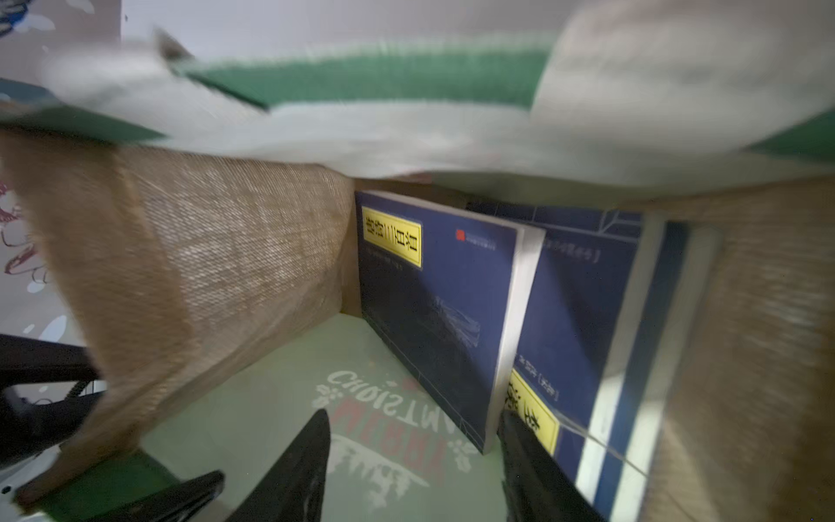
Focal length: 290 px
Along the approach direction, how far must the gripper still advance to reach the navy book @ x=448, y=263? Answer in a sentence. Only counting the approach direction, the navy book @ x=448, y=263 is forward of the fingertip plane by 10.5 centimetres.
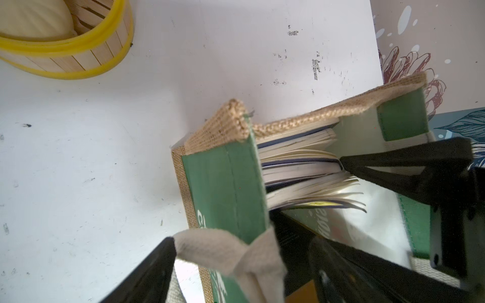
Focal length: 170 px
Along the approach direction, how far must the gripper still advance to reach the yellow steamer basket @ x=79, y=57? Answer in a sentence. Only counting the approach direction, the yellow steamer basket @ x=79, y=57 is forward of the fingertip plane by 14.9 centimetres.
